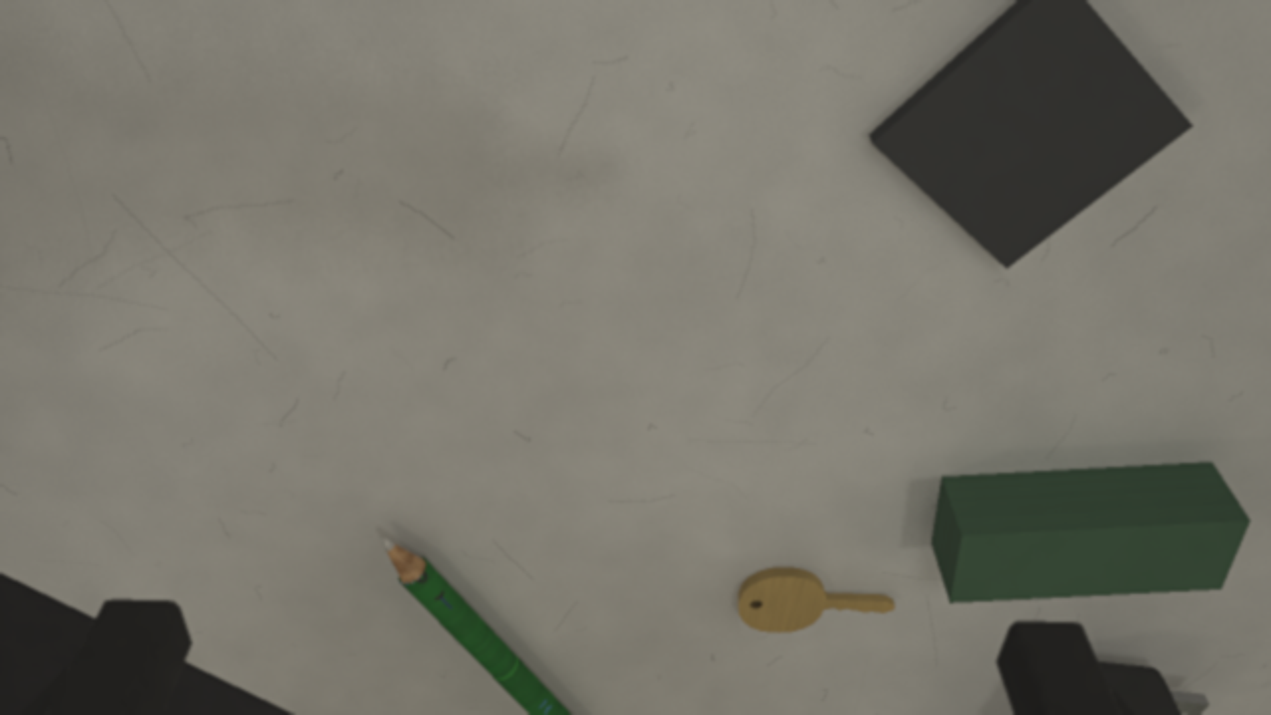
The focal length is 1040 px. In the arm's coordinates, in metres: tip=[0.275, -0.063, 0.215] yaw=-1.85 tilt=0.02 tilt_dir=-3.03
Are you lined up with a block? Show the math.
Block: at (1087, 533)
Going straight down, the gripper lands at: (608, 156)
Gap right in the picture ≈ 0.129 m
Gap up in the picture ≈ -0.093 m
Picture right, in the arm's axes = (cos(yaw), sin(yaw)) = (cos(-1.85), sin(-1.85)) = (-0.276, -0.961)
Picture up, in the arm's axes = (-sin(yaw), cos(yaw)) = (0.961, -0.276)
Move = gap right × picture right + gap up × picture up = 0.129 × (-0.276, -0.961) + (-0.093) × (0.961, -0.276) = (-0.125, -0.098) m
New position = tip + move = (0.275, -0.063) + (-0.125, -0.098) = (0.150, -0.161) m
Length of the move = √((-0.125)² + (-0.098)²) = 0.159 m
Lined up (within 0.02 m)? 0.159 ≥ 0.02, so no
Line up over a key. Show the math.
Key: at (797, 600)
Going straight down, the gripper lands at: (608, 156)
Gap right in the picture ≈ 0.061 m
Gap up in the picture ≈ -0.145 m
Picture right, in the arm's axes = (cos(yaw), sin(yaw)) = (cos(-1.85), sin(-1.85)) = (-0.276, -0.961)
Picture up, in the arm's axes = (-sin(yaw), cos(yaw)) = (0.961, -0.276)
Move = gap right × picture right + gap up × picture up = 0.061 × (-0.276, -0.961) + (-0.145) × (0.961, -0.276) = (-0.156, -0.019) m
New position = tip + move = (0.275, -0.063) + (-0.156, -0.019) = (0.119, -0.082) m
Length of the move = √((-0.156)² + (-0.019)²) = 0.157 m
Lined up to begin with (within 0.02 m)? 0.157 ≥ 0.02, so no
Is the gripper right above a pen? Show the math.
Pen: at (471, 632)
Going straight down, the gripper lands at: (608, 156)
Gap right in the picture ≈ -0.037 m
Gap up in the picture ≈ -0.156 m
Picture right, in the arm's axes = (cos(yaw), sin(yaw)) = (cos(-1.85), sin(-1.85)) = (-0.276, -0.961)
Picture up, in the arm's axes = (-sin(yaw), cos(yaw)) = (0.961, -0.276)
Move = gap right × picture right + gap up × picture up = -0.037 × (-0.276, -0.961) + (-0.156) × (0.961, -0.276) = (-0.140, 0.079) m
New position = tip + move = (0.275, -0.063) + (-0.140, 0.079) = (0.135, 0.016) m
Length of the move = √((-0.140)² + 0.079²) = 0.161 m
Lined up (within 0.02 m)? 0.161 ≥ 0.02, so no
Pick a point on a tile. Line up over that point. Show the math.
Tile: at (1029, 126)
Going straight down, the gripper lands at: (608, 156)
Gap right in the picture ≈ 0.089 m
Gap up in the picture ≈ 0.013 m
Picture right, in the arm's axes = (cos(yaw), sin(yaw)) = (cos(-1.85), sin(-1.85)) = (-0.276, -0.961)
Picture up, in the arm's axes = (-sin(yaw), cos(yaw)) = (0.961, -0.276)
Move = gap right × picture right + gap up × picture up = 0.089 × (-0.276, -0.961) + 0.013 × (0.961, -0.276) = (-0.012, -0.089) m
New position = tip + move = (0.275, -0.063) + (-0.012, -0.089) = (0.263, -0.152) m
Length of the move = √((-0.012)² + (-0.089)²) = 0.090 m
Lined up to begin with (within 0.02 m)? 0.090 ≥ 0.02, so no
